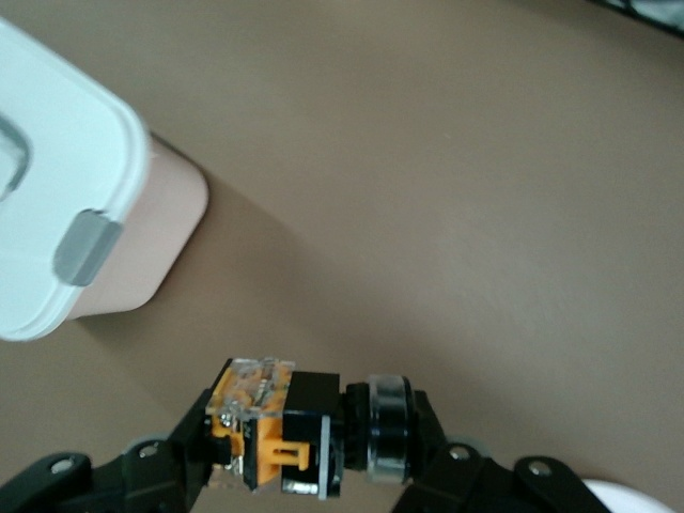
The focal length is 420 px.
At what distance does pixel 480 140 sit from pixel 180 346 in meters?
0.407

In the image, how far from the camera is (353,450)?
4.98 inches

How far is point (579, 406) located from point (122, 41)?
2.311 ft

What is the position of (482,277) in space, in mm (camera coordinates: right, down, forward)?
(135, 19, 406)

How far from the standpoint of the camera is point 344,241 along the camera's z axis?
1.467ft

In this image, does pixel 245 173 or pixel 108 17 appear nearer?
pixel 245 173

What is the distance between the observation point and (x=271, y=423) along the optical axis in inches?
4.81

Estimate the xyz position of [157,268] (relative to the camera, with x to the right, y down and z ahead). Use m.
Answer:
(-0.209, 0.012, 0.460)

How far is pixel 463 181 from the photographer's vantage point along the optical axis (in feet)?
1.383

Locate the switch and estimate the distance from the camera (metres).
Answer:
(278, 426), 0.123 metres

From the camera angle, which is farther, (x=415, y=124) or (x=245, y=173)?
(x=245, y=173)

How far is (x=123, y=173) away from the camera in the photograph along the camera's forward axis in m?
0.345

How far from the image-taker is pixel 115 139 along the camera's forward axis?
348 millimetres

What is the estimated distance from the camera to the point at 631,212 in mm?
378

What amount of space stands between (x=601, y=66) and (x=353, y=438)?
44.0 cm

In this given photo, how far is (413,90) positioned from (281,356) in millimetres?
322

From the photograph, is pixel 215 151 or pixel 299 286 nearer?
pixel 299 286

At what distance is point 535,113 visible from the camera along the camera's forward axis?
410 mm
